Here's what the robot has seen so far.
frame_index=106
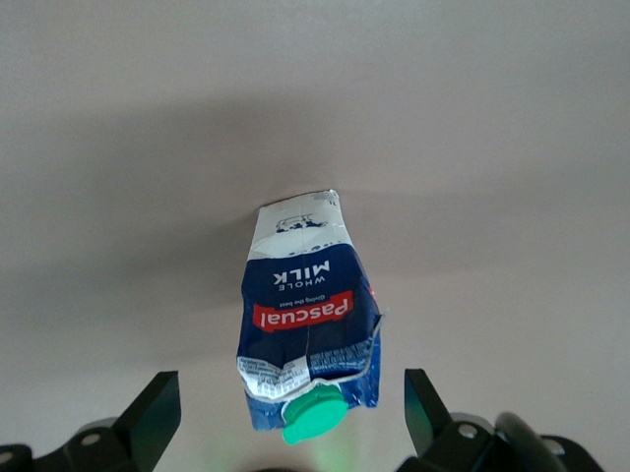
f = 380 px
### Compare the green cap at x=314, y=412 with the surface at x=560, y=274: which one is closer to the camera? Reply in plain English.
The nearer one is the green cap at x=314, y=412.

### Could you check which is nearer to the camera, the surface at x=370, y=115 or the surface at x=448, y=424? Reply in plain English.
It looks like the surface at x=448, y=424 is nearer.

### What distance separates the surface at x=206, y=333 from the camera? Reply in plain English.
Maybe 409 millimetres.

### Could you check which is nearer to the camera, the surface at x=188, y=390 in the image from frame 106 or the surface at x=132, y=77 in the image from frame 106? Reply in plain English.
I'd say the surface at x=132, y=77 in the image from frame 106.

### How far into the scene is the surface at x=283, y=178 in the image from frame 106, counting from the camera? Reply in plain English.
That's 341 millimetres.

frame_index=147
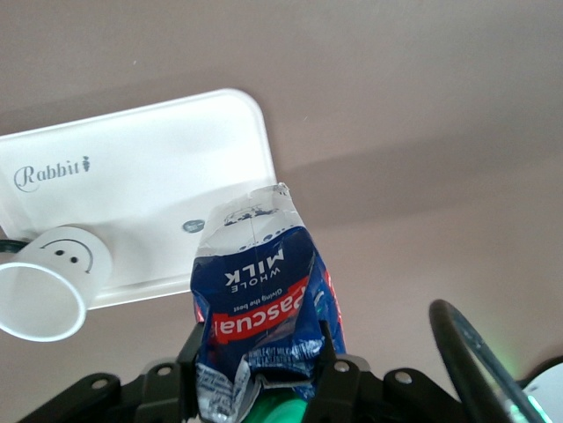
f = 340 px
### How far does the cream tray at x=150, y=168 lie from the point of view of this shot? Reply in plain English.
Approximately 363 millimetres.

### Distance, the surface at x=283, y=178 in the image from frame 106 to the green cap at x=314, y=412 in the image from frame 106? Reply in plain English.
About 212 millimetres, straight-line.

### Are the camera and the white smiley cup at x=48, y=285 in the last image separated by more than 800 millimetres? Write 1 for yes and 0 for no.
0

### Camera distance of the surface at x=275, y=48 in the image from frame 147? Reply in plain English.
326 millimetres, roughly.

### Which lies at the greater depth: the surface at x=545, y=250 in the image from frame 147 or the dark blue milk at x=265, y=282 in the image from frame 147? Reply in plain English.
The surface at x=545, y=250 in the image from frame 147 is the more distant one.

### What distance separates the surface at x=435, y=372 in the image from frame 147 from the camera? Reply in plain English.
It's about 524 millimetres away.

